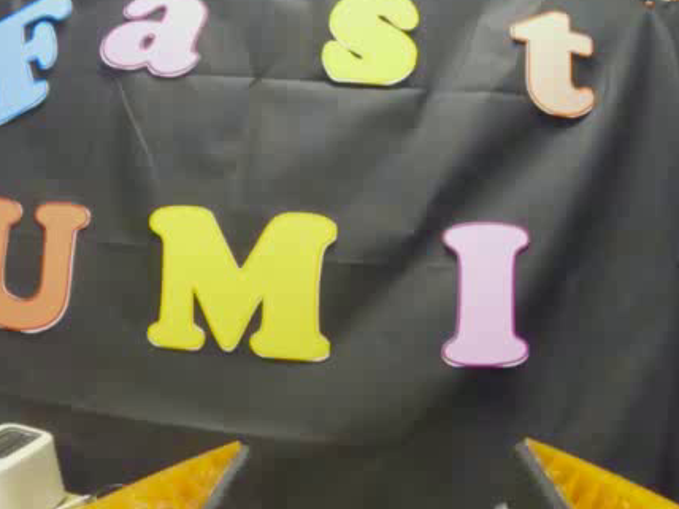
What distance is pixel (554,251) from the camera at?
91.6 cm.

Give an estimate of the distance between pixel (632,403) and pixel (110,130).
124.5 cm.

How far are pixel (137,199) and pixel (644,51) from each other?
115.8 cm.

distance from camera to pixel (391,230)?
93.9 cm.

